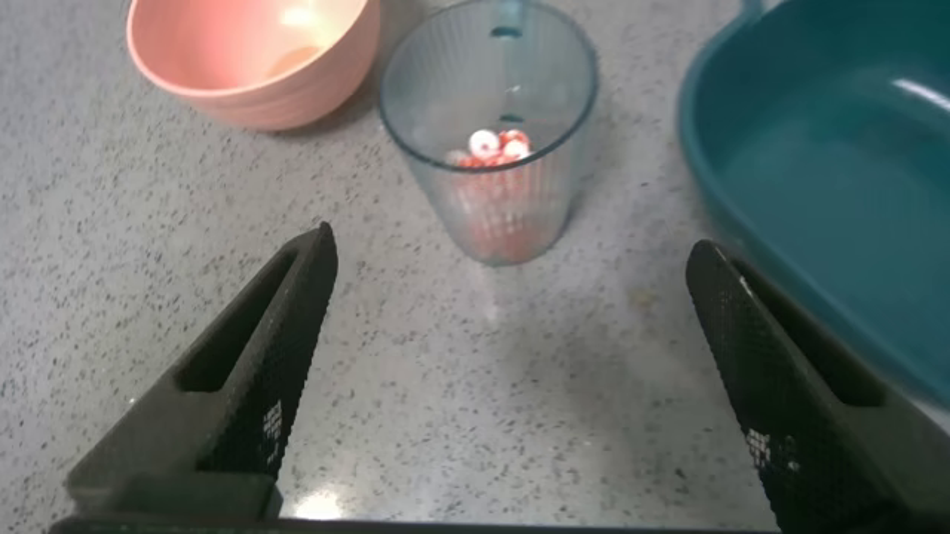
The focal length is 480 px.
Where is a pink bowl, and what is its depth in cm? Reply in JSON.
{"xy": [264, 60], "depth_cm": 33.6}
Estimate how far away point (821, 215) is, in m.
0.25
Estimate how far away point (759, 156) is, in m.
0.27
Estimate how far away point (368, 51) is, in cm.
28.2
